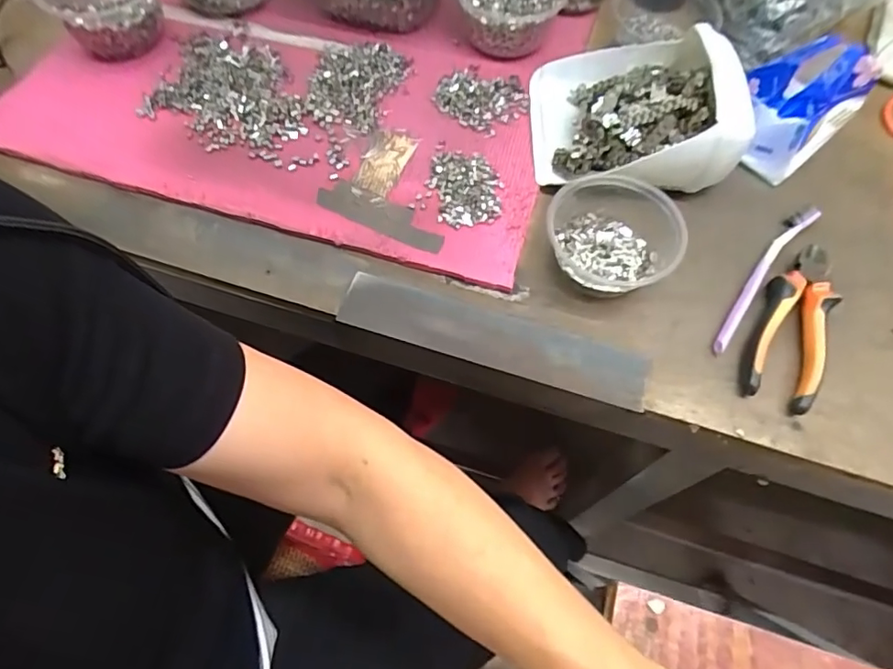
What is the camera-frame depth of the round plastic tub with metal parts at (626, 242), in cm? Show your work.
Edges: (547, 234), (688, 234)
Real size across the line of sight ~ 11.7 cm
Size in the image = 688 - 547 = 141 px
Focal length ~ 560 px
Distance = focal length * real size / size in the image = 560 * 11.7 / 141 = 46.5 cm
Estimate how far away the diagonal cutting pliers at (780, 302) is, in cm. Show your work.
Edges: (806, 246), (757, 391)
Real size across the line of sight ~ 12.3 cm
Size in the image = sqrt((806 - 757)**2 + (391 - 246)**2) = 153 px
Distance = focal length * real size / size in the image = 560 * 12.3 / 153 = 45.0 cm
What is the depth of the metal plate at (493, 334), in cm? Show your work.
Edges: (344, 294), (645, 385)
Real size across the line of sight ~ 25.3 cm
Size in the image = sqrt((645 - 344)**2 + (385 - 294)**2) = 314 px
Distance = focal length * real size / size in the image = 560 * 25.3 / 314 = 45.1 cm
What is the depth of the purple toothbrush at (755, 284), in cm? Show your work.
Edges: (815, 206), (712, 352)
Real size across the line of sight ~ 15.1 cm
Size in the image = sqrt((815 - 712)**2 + (352 - 206)**2) = 179 px
Distance = focal length * real size / size in the image = 560 * 15.1 / 179 = 47.2 cm
